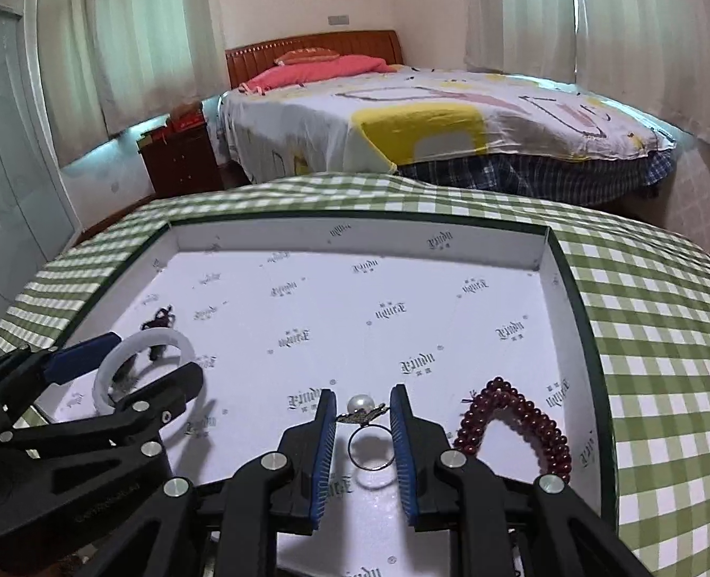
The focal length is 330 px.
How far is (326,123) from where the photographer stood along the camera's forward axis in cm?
43.9

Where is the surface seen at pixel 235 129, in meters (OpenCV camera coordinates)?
(-0.567, -0.773, 1.350)

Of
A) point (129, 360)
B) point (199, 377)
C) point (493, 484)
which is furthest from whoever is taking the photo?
point (129, 360)

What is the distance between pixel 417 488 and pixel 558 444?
7.9 cm

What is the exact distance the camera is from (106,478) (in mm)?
62

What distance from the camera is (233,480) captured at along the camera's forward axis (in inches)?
2.48

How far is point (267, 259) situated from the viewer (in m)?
0.254

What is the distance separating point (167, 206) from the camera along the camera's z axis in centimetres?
48.4

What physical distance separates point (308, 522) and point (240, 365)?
0.129 meters

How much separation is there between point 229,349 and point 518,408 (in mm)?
162

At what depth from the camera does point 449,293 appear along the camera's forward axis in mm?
199

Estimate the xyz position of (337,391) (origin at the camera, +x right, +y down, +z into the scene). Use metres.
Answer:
(-0.009, 0.051, 0.155)

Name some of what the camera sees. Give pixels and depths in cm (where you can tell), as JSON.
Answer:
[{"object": "pearl ring", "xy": [360, 404]}, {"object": "tray", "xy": [361, 231], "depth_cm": 23.3}, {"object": "dark red bead bracelet", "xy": [518, 422]}]

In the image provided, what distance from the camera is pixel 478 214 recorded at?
256mm

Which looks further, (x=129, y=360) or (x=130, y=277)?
(x=130, y=277)

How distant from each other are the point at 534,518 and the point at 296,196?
34.9cm

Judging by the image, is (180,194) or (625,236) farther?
(180,194)

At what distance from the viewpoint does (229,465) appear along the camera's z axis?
0.417 feet
